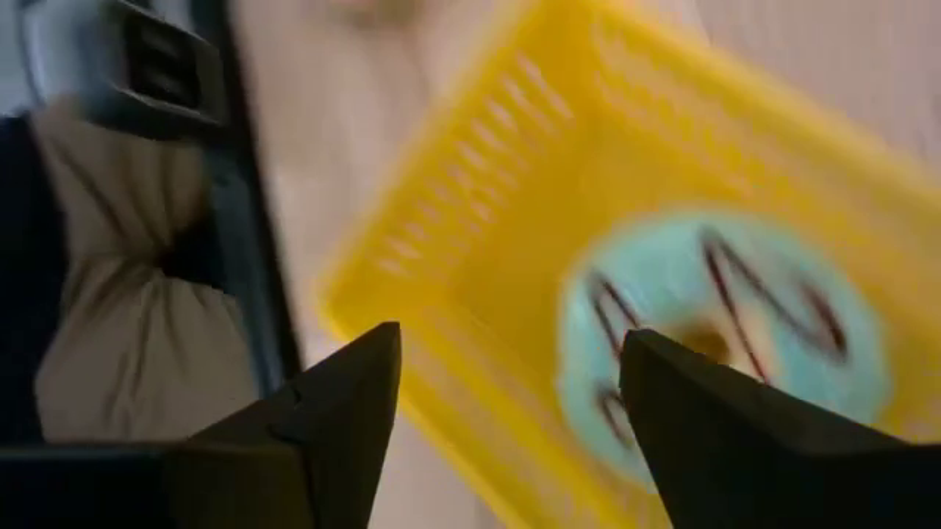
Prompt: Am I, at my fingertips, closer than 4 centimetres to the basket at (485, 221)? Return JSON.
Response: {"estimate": false}

